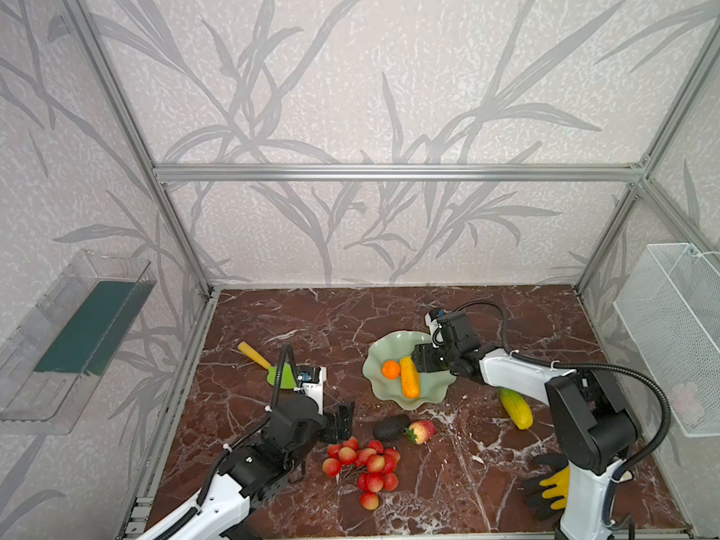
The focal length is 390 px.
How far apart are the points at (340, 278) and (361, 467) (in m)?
0.622
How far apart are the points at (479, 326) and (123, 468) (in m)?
0.961
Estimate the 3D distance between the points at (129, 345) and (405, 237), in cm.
75.7
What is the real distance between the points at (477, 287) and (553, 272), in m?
0.247
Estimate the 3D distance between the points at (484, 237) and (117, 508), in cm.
113.3
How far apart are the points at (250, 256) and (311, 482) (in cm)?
68.0
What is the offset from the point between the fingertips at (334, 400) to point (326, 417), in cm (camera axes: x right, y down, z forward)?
-0.3, 0.7, -10.9
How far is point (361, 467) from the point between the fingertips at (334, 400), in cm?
15.9
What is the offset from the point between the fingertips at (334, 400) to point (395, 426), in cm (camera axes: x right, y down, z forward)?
13.0, 7.6, 8.5
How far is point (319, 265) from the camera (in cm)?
122.4
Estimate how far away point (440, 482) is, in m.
0.864
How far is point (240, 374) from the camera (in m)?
1.038
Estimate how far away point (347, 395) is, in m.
0.996
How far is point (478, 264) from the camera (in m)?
1.228
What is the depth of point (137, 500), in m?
0.857
